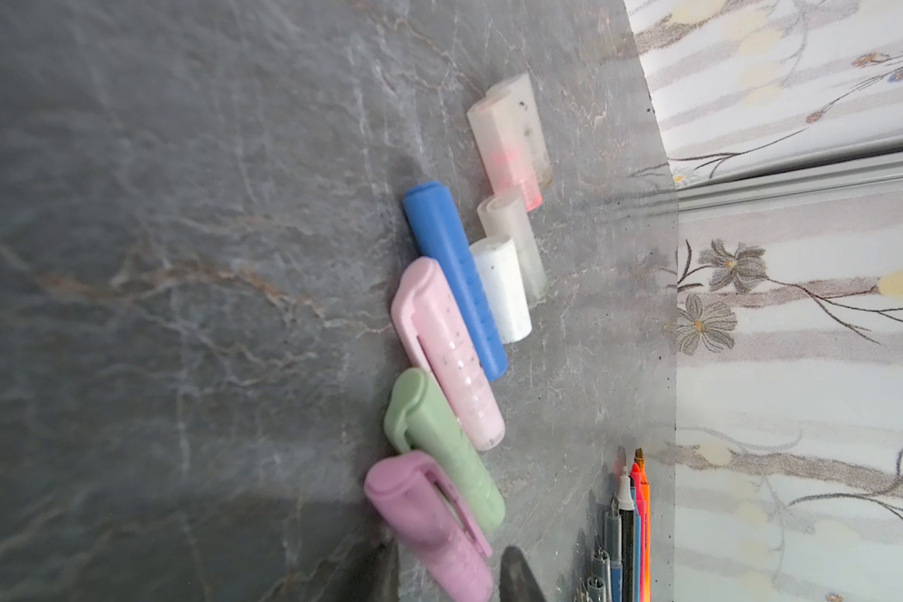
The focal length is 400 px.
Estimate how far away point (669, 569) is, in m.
0.56
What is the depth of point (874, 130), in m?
0.55
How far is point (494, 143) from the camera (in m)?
0.13
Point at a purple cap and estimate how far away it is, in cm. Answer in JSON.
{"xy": [426, 530], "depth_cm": 9.3}
